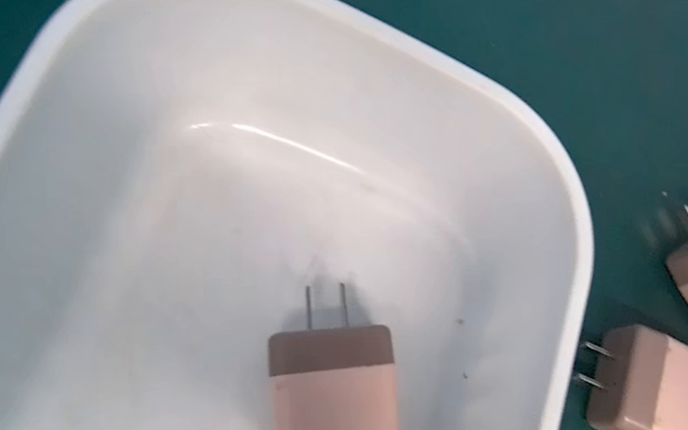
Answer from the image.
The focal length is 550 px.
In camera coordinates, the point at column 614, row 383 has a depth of 19 centimeters.
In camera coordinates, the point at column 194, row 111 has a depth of 21 centimeters.
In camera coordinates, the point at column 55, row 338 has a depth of 19 centimeters.
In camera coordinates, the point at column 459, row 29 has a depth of 24 centimeters.
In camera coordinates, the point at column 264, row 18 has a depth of 18 centimeters.
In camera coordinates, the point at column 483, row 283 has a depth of 21 centimeters.
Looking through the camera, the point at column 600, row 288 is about 22 centimeters away.
